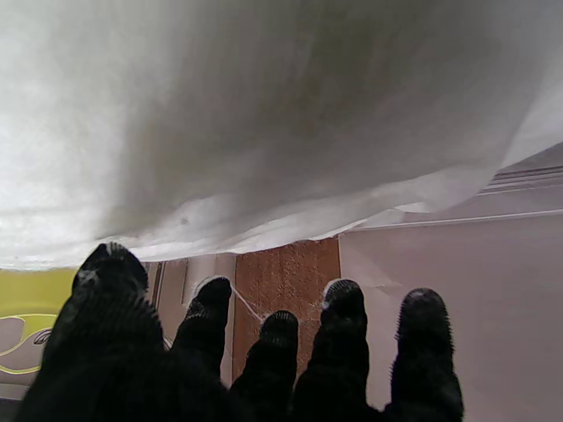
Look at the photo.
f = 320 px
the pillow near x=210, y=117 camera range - 0.070 m
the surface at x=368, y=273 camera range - 0.423 m
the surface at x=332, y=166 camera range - 0.094 m
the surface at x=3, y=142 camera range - 0.063 m
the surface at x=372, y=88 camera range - 0.075 m
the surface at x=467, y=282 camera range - 0.392 m
